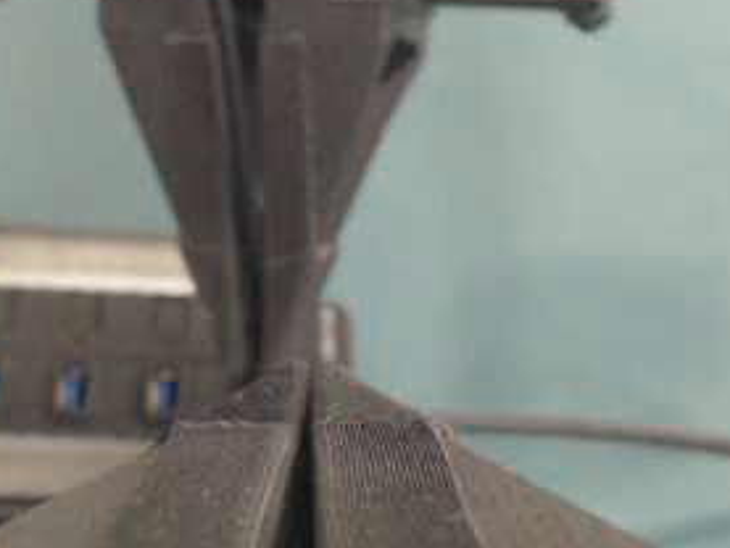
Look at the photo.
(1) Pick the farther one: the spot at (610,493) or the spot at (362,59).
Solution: The spot at (610,493)
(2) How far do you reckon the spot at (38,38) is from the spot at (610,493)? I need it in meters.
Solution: ~0.244m
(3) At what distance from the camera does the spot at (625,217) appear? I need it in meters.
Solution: ~0.525m
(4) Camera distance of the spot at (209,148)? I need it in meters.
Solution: ~0.317m
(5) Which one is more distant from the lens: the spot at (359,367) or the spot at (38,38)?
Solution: The spot at (38,38)
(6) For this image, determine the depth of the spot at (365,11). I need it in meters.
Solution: ~0.311m
